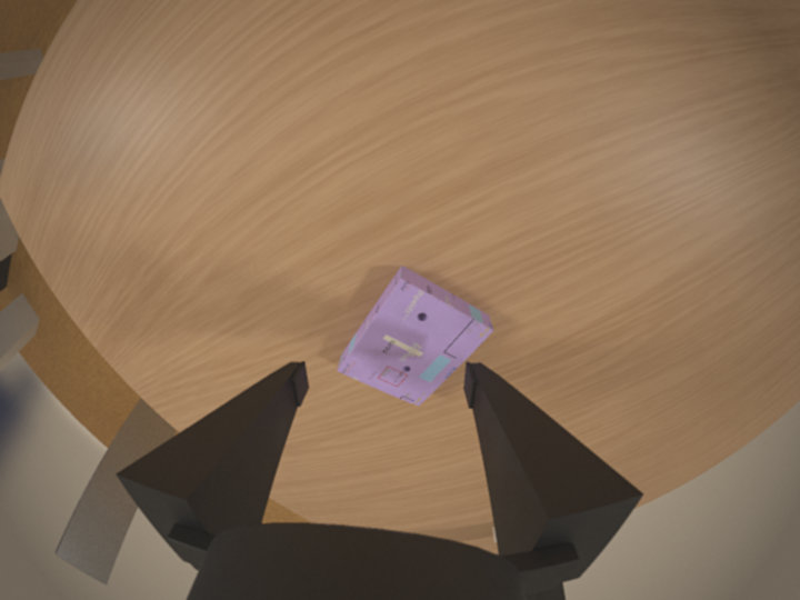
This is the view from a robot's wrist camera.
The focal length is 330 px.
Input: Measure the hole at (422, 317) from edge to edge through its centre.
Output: around 0.5 centimeters
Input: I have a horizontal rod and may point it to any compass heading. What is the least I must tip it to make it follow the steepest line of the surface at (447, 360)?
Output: around 0°
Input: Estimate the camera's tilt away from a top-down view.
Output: around 32°
